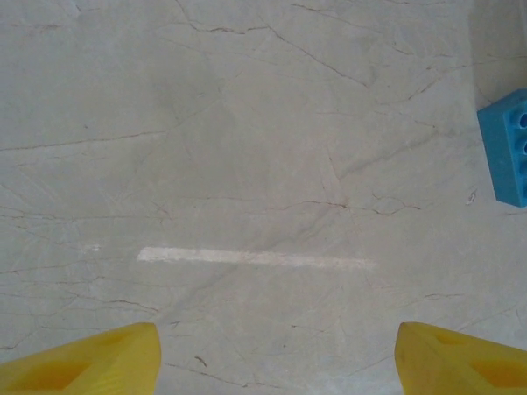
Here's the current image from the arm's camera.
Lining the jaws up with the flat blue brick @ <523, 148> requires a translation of 139mm right and 20mm up.
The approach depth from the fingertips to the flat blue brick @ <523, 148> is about 118mm.
